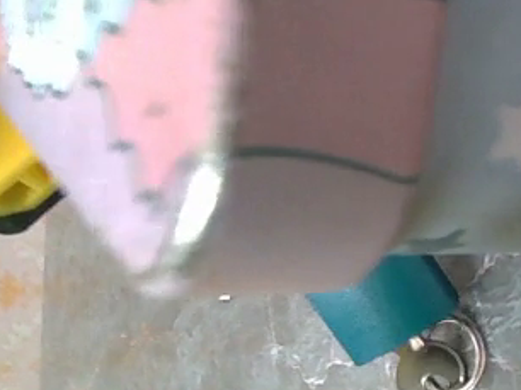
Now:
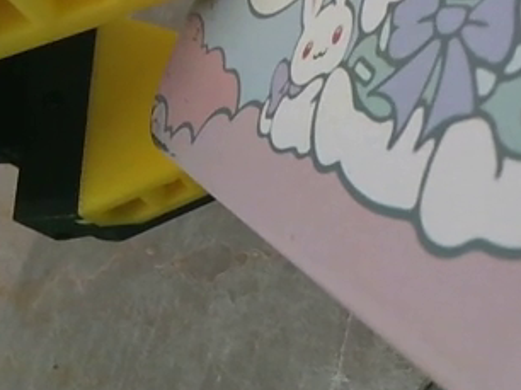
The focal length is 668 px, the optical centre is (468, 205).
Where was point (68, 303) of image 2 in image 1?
out of view
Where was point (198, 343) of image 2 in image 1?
[178, 386]
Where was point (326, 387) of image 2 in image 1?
[270, 363]
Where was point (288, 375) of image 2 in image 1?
[243, 370]
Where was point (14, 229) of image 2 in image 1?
[20, 380]
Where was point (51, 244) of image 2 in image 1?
[54, 376]
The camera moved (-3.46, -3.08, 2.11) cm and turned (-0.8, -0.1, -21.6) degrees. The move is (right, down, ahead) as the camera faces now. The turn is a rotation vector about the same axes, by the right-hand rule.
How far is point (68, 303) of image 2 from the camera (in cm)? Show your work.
Same point in image 1: out of view, so can't triangulate
Estimated depth ≈ 41.1 cm
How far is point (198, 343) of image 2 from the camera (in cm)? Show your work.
Same point in image 1: (178, 386)
Lens distortion: small
Corrected for the turn = (178, 386) rotated by (0.8, 0.1, 21.6) degrees = (136, 257)
Disparity in y = 257 - 343 = -86 px
Pixels from centre = 257 - 205 = 52 px
Depth = (focal length * move down - pixels from centre * move ahead) / disparity = (668 * (-3.08) - 52 * 2.11) / (-86) = (-2057.44 - 109.72) / (-86) = -2167.16 / (-86) = 25.2 cm
